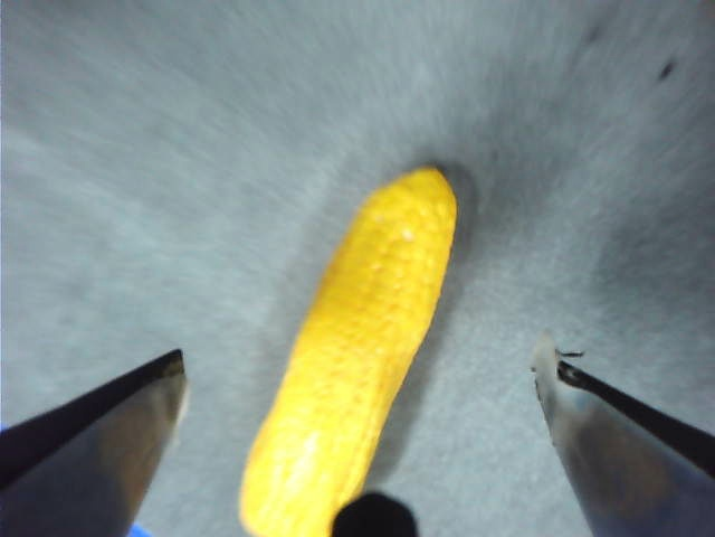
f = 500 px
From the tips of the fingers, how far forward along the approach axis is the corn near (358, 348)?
0.8 in

